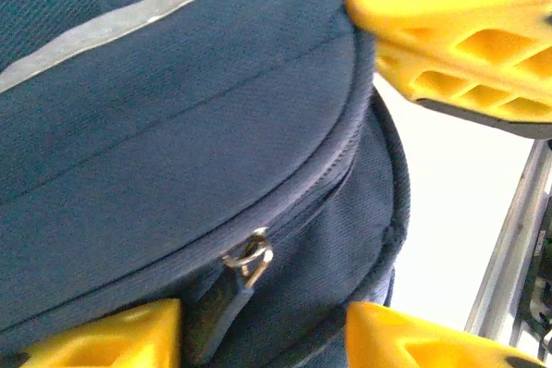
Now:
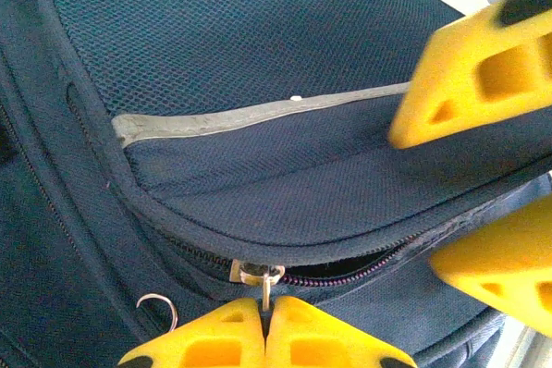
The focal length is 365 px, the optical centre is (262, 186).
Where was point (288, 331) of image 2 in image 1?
on the gripper
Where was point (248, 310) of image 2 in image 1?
on the gripper
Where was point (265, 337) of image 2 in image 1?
on the gripper
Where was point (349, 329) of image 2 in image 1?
on the gripper
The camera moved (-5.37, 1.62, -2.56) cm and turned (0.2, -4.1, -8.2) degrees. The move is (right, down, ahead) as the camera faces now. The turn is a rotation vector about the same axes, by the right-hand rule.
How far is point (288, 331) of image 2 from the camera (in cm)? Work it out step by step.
In image 1: it moves with the camera, so can't triangulate
Estimated depth ≈ 7.3 cm
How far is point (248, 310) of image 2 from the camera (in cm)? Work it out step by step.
In image 1: it moves with the camera, so can't triangulate
Estimated depth ≈ 8.3 cm
